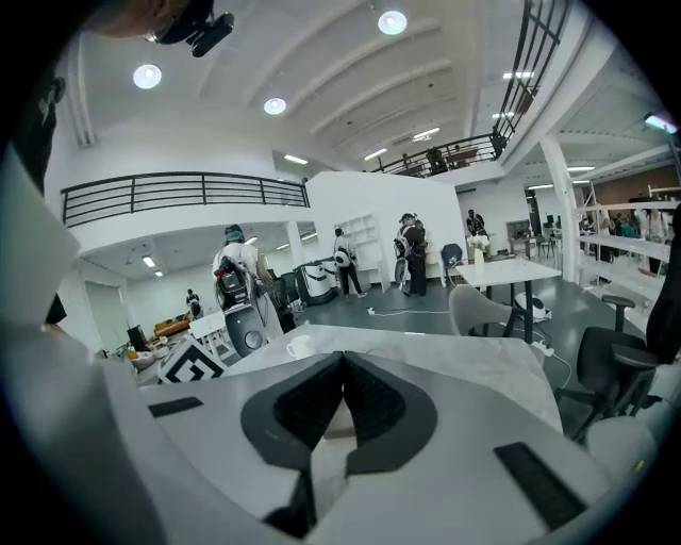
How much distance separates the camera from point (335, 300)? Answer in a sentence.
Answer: I'd say 13.1 ft.
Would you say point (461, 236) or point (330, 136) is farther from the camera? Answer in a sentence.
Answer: The farther one is point (330, 136).
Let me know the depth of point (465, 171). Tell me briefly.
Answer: 11.8 ft from the camera.
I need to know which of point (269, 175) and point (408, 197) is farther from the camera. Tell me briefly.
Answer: Point (269, 175).
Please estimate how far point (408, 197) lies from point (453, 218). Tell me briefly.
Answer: 3.7 ft or so.
